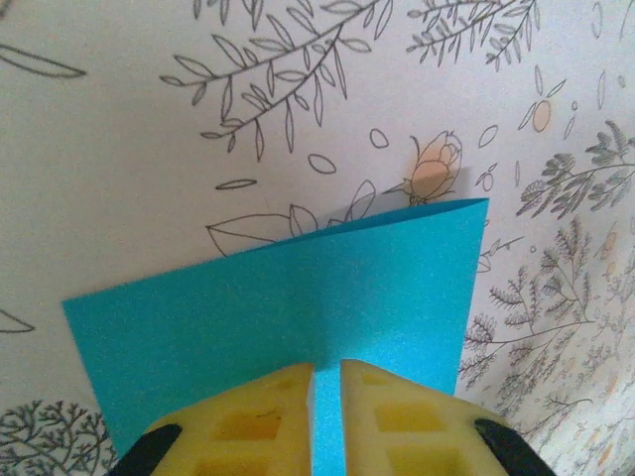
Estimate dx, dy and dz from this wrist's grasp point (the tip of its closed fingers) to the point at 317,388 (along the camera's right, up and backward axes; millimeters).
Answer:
(-3, -5, -7)

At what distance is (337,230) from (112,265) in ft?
0.15

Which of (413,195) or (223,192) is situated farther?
(413,195)

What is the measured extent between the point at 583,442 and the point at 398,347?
0.25 meters

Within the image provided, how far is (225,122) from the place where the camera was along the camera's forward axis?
6.8cm

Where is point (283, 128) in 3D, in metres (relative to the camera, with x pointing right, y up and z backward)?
(-0.007, 0.021, -0.074)

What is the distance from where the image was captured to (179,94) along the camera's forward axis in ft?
0.20

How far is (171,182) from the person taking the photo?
0.217 ft

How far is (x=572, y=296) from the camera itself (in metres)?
0.18

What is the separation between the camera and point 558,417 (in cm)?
22.2

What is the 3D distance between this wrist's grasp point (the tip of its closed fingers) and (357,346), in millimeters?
13

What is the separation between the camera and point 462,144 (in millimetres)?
103

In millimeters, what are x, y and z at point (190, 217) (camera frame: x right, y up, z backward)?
(-23, 4, -70)

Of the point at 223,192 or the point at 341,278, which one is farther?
the point at 341,278

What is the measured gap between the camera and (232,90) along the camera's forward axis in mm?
67

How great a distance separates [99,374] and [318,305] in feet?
0.15

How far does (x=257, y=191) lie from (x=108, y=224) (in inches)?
1.04

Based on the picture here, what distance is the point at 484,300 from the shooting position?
0.443ft

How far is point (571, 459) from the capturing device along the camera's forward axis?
265mm

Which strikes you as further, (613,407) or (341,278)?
(613,407)

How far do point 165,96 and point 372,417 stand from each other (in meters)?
0.06

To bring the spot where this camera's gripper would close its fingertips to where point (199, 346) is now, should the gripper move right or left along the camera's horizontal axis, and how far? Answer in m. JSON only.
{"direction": "left", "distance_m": 0.026}

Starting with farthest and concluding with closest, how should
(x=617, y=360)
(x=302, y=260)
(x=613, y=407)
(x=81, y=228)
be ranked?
(x=613, y=407), (x=617, y=360), (x=302, y=260), (x=81, y=228)

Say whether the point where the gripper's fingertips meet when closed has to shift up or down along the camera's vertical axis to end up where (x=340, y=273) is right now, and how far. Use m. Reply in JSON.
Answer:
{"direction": "up", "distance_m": 0.026}

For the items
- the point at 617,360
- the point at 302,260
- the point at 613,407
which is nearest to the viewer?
the point at 302,260

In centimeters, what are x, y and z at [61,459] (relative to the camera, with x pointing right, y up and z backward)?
(-4.8, -4.1, -7.1)

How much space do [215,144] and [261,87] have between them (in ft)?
0.04
